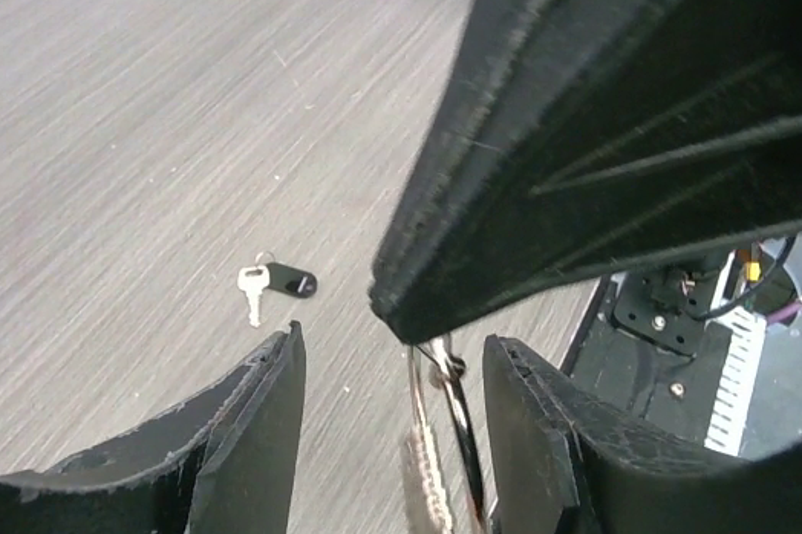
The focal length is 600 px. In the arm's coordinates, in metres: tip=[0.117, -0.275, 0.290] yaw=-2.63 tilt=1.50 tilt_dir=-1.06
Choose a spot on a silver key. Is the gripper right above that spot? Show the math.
Silver key: at (254, 277)
Going straight down, the gripper lands at: (398, 350)
Gap right in the image ≈ -0.097 m
Gap up in the image ≈ 0.205 m
Image right, in the arm's axes = (cos(yaw), sin(yaw)) = (cos(-2.63), sin(-2.63)) = (-0.872, -0.490)
Image up, in the arm's axes = (-sin(yaw), cos(yaw)) = (0.490, -0.872)
Move = gap right · image right + gap up · image up = -0.097 · (-0.872, -0.490) + 0.205 · (0.490, -0.872) = (0.185, -0.131) m
Target = tip + move = (0.117, -0.275) + (0.185, -0.131) = (0.302, -0.406) m
Distance to move = √(0.185² + (-0.131)²) = 0.227 m
Lined up (within 0.02 m)? 0.227 ≥ 0.02, so no
